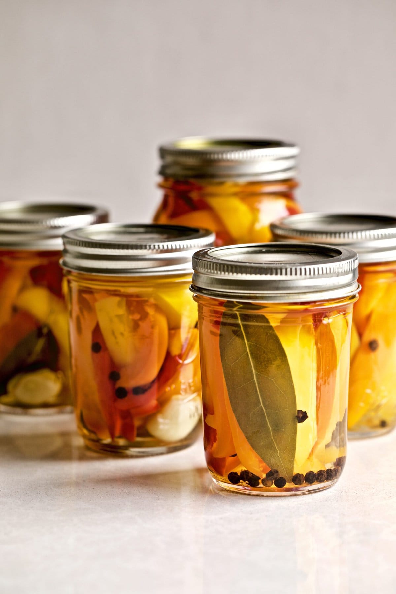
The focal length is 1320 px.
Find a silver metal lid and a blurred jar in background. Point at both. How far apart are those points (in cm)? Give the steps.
Silver metal lid: at (275, 272), depth ~ 56.7 cm
Blurred jar in background: at (133, 336), depth ~ 63.0 cm
Gap across the image ~ 7.0 cm
Depth gap = 63.0 - 56.7 = 6.3 cm
Total distance = sqrt(gap across the image**2 + depth gap**2) = sqrt(7.0**2 + 6.3**2) = 9.4 cm
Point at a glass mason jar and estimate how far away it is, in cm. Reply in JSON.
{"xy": [275, 364], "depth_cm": 57.3}
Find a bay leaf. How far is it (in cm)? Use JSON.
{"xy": [260, 388], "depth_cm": 57.5}
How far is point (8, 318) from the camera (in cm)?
70.8
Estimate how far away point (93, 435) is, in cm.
65.7
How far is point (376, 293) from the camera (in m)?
0.650
